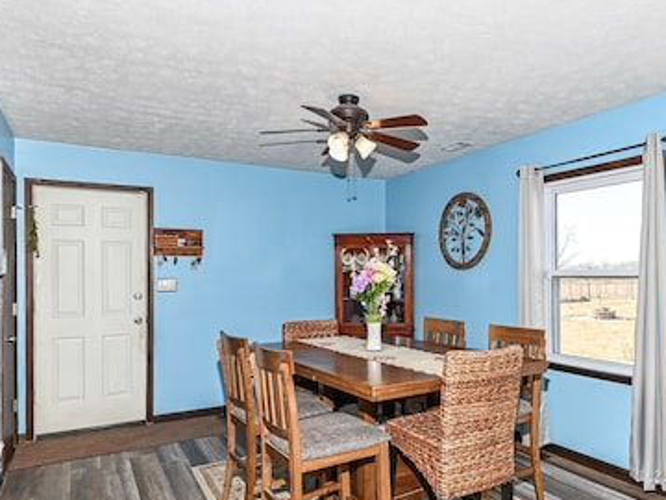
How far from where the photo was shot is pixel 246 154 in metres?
5.18

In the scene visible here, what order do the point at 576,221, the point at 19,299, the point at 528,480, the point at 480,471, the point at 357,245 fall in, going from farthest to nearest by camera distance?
1. the point at 357,245
2. the point at 19,299
3. the point at 576,221
4. the point at 528,480
5. the point at 480,471

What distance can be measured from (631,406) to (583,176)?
1607 mm

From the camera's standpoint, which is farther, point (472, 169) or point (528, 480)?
point (472, 169)

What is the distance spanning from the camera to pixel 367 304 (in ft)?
11.1

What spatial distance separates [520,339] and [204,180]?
3.42 metres

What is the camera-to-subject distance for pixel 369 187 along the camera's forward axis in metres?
6.17

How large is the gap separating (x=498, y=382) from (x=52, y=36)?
2.56 meters

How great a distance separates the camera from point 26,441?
15.4 ft

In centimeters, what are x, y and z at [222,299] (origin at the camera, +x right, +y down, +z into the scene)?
(-101, 49, 545)

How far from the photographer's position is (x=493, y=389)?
7.43ft

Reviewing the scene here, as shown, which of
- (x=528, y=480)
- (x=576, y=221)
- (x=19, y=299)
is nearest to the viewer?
(x=528, y=480)

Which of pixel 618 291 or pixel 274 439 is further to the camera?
pixel 618 291

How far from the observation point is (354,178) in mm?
6044

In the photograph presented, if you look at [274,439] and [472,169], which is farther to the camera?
[472,169]

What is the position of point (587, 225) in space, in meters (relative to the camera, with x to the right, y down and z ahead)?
(1.85, -0.18, 3.81)

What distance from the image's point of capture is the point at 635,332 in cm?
313

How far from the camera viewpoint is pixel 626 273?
348cm

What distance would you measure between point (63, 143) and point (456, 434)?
13.6ft

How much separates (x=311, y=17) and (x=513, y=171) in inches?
95.8

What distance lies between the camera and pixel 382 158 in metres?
5.19

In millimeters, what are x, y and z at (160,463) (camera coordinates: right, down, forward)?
(-1198, 1522, 4004)

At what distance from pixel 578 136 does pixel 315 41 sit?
207 centimetres
